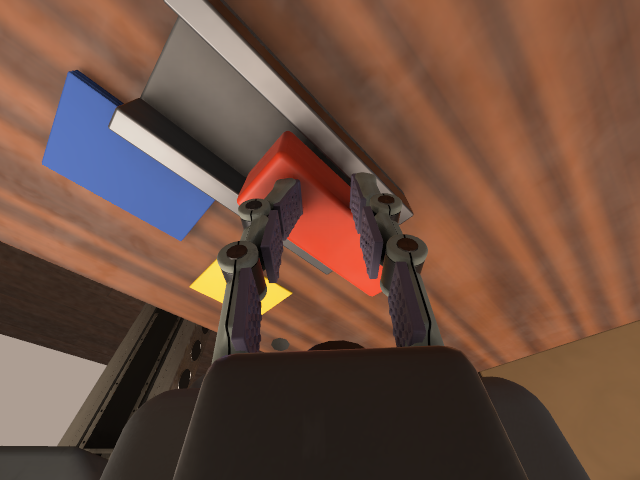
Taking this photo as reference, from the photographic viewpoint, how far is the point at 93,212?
0.832 feet

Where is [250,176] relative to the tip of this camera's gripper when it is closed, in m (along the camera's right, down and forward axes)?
(-0.044, -0.023, 0.024)

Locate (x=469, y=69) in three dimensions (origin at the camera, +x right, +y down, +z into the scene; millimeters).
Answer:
(102, -116, 178)

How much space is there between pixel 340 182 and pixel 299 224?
4.1cm

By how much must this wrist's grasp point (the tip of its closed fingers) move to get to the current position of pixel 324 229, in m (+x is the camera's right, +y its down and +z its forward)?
(0.002, 0.010, 0.026)

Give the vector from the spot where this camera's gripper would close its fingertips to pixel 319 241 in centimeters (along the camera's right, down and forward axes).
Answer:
(-0.1, 1.8, 3.3)

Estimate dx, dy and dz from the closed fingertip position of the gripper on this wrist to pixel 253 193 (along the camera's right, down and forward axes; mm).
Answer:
(-39, -10, 10)

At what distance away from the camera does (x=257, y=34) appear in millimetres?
166

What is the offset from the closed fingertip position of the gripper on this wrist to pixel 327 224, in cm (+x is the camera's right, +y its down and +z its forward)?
(0.4, 0.7, 2.4)

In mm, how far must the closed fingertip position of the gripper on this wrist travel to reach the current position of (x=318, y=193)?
14

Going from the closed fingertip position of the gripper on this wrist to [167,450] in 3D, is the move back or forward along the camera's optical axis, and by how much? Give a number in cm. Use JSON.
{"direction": "back", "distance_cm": 9.8}

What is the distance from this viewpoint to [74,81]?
17.5 cm

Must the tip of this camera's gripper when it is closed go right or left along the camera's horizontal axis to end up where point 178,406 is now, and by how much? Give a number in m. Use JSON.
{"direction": "left", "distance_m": 0.026}

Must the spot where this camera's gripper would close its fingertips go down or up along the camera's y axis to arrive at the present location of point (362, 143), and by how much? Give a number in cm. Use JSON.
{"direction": "up", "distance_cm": 6.1}

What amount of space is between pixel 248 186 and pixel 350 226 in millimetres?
66

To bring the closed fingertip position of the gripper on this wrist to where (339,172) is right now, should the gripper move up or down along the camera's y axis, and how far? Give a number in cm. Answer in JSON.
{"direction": "up", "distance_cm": 3.9}

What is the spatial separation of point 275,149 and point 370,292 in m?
0.13

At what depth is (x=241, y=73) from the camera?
5.80 inches

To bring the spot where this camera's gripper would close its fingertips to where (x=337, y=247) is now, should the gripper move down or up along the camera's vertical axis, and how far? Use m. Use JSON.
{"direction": "down", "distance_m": 0.022}

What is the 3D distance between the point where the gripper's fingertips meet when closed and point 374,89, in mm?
109
